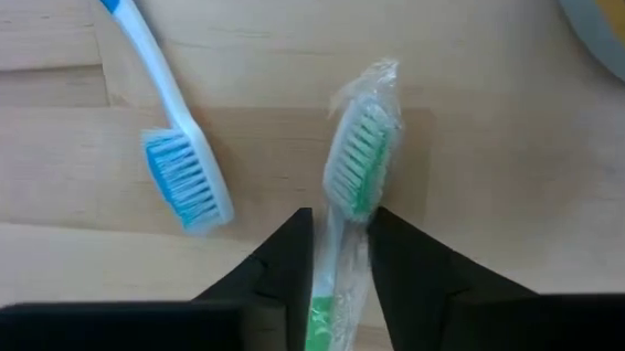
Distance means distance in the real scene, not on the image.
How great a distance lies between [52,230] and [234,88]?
93mm

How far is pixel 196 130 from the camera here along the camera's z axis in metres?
0.101

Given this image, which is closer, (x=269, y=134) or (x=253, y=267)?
(x=253, y=267)

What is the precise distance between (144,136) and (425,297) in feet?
0.315

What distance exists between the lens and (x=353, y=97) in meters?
0.100

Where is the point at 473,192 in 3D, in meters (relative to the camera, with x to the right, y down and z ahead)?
(0.047, 0.005, 0.105)

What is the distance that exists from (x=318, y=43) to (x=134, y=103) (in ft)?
0.201

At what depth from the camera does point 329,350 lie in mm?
126

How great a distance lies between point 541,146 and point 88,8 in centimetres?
13.6

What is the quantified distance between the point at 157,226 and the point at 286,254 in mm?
72

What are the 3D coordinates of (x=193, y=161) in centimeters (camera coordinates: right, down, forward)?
(-3.2, -0.4, 9.8)

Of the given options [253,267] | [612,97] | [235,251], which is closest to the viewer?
[253,267]

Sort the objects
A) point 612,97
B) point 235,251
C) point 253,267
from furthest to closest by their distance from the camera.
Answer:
point 235,251
point 612,97
point 253,267

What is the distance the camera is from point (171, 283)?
13.4cm

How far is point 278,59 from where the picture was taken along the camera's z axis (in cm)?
10.1

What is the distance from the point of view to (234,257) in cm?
12.6

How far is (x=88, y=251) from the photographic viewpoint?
0.135 m

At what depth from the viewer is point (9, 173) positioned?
0.129 meters

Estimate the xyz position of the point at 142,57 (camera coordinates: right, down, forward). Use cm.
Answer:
(-4.8, -3.4, 10.2)

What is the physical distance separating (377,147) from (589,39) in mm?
54

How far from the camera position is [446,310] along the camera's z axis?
6.1 centimetres

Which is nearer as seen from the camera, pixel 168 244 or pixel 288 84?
pixel 288 84

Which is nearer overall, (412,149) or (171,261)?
(412,149)
